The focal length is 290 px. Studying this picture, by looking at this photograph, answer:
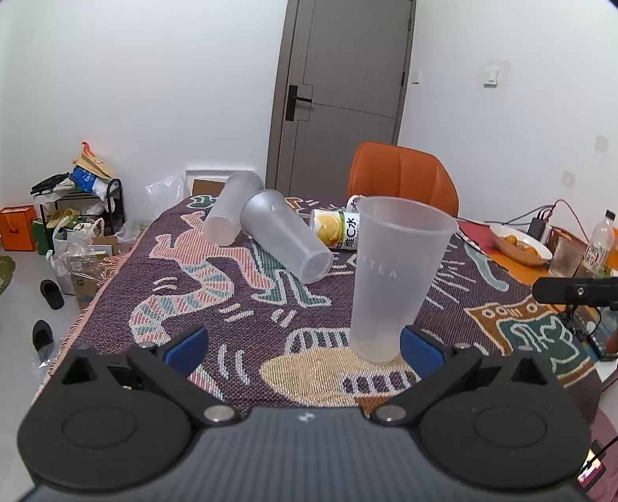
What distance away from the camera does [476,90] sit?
1085 mm

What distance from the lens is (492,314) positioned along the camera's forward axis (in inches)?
14.11

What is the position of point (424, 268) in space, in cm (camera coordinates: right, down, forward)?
(8.8, 1.3, 21.1)

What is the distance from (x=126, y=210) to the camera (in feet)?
5.586

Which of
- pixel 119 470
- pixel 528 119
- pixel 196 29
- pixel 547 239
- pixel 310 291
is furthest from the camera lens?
pixel 196 29

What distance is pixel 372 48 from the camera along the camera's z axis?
1.548 meters

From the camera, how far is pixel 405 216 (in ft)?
0.840

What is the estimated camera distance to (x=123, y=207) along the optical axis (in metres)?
1.677

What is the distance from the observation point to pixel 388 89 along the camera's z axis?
1696mm

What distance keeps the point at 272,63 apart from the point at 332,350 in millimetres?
1765

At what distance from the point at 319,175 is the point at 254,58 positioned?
881 millimetres

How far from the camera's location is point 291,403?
216 millimetres

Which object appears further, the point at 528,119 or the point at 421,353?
the point at 528,119

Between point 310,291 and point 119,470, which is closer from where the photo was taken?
point 119,470

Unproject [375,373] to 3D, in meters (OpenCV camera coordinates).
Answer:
(0.065, 0.118, 0.259)

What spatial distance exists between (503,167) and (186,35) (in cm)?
185.1

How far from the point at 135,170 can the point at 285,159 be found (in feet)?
3.272

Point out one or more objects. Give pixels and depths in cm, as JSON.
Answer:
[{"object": "frosted plastic cup", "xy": [393, 278], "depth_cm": 21.6}, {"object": "lemon drink bottle", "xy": [336, 227], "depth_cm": 45.5}, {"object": "woven patterned tablecloth", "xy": [246, 302], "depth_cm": 32.8}]
